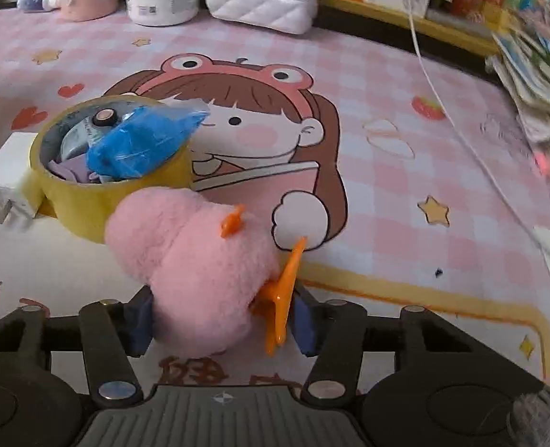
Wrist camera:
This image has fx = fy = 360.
Is the point at (69, 17) more than 0.1 m from where the picture was taken? (Y/N) Y
Is the point at (238, 370) more than 0.075 m from where the picture was taken? (Y/N) Y
Is the point at (430, 105) more than 0.6 m from where the picture was taken? (Y/N) N
Is the point at (437, 295) more than 0.09 m from where the picture was taken? (Y/N) Y
Is the point at (78, 53) more than 0.23 m from where the picture was taken? (Y/N) Y
Is the point at (13, 322) more than 0.03 m from where the picture was taken? (Y/N) Y
